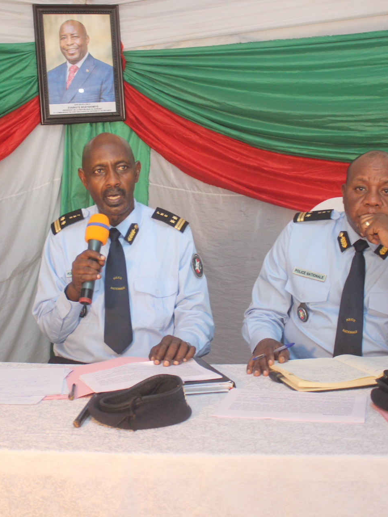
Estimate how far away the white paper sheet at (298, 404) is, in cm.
142.0
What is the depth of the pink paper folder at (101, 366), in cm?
175.7
